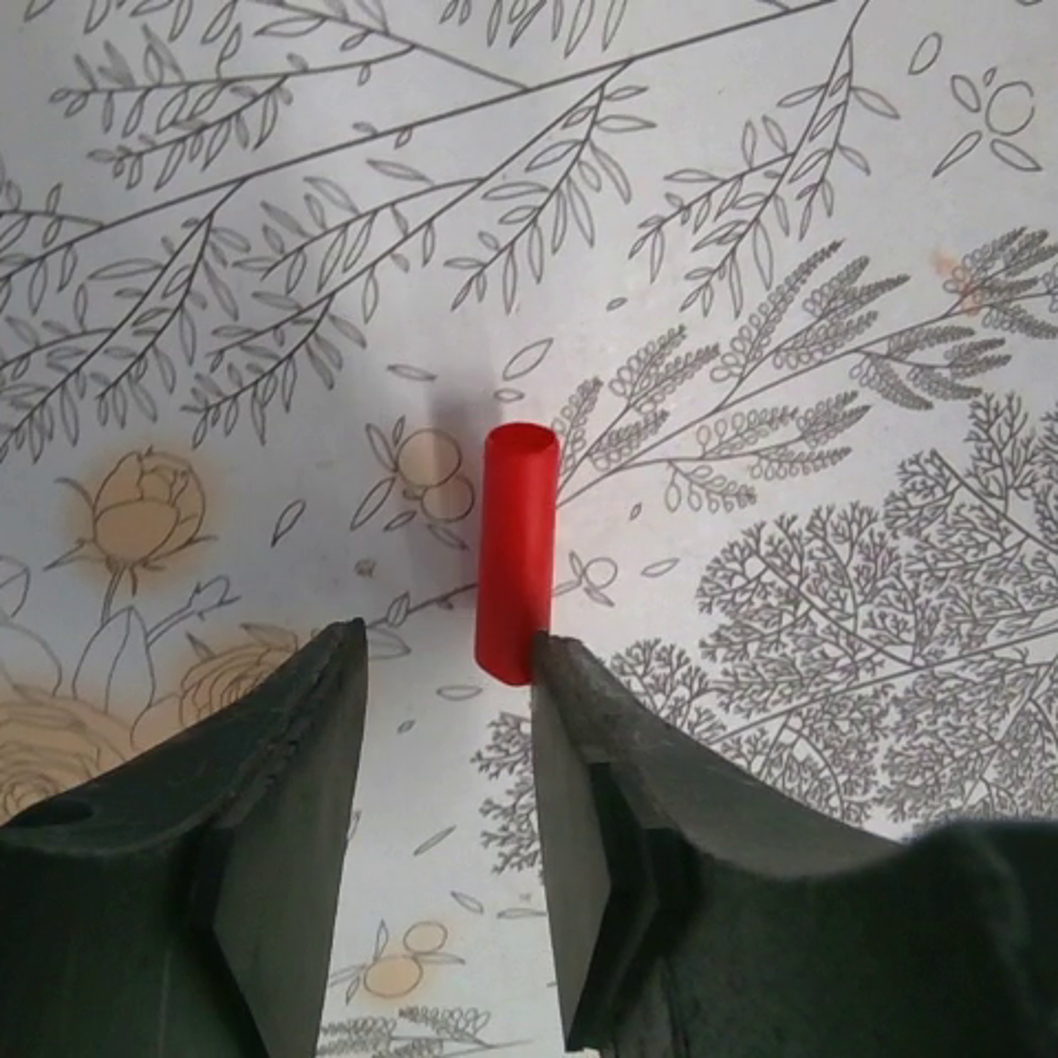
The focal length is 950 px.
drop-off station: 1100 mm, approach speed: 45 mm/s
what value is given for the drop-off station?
The drop-off station is listed at 1100 mm.
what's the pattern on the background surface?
It has line-drawn branches, leaves and flowers, with some light orange patches.
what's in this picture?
A red cylinder stands out against a pale surface covered in botanical line drawings, with two dark gripper fingers reaching in from the bottom.
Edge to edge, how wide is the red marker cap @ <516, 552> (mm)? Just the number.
12
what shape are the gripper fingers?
They're wedge-like, narrowing toward the tips.
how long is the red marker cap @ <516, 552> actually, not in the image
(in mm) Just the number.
43
